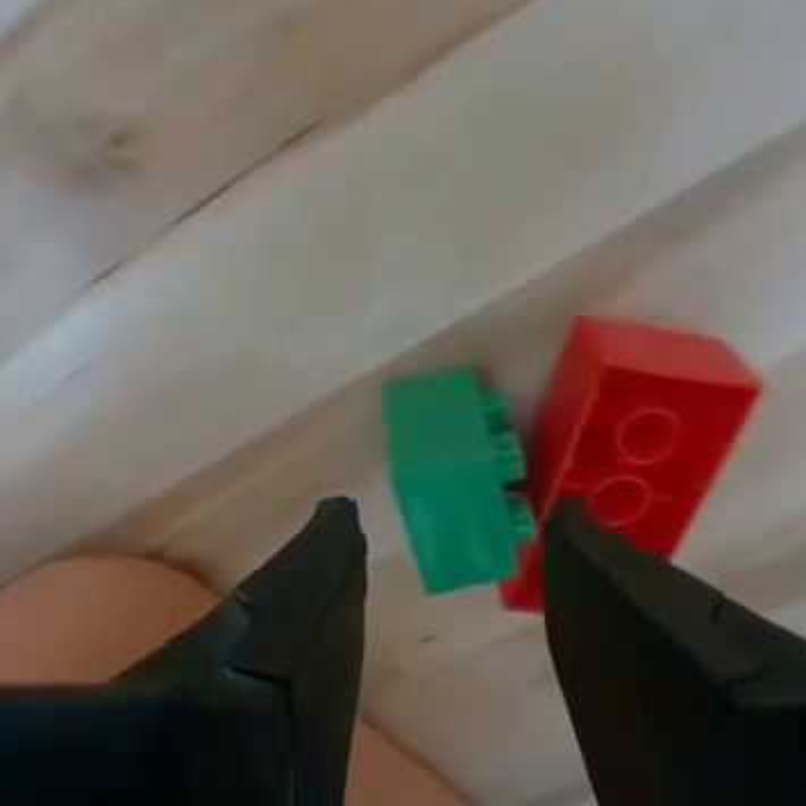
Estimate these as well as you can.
Suppose the green block at column 455, row 452 slid a tiny bit right within the picture. Would its on-screen distance from the red block at column 657, row 387 grow?
No
Turn the picture upside down. Is the red block at column 657, row 387 now to the left or right of the green block at column 455, row 452?
Left
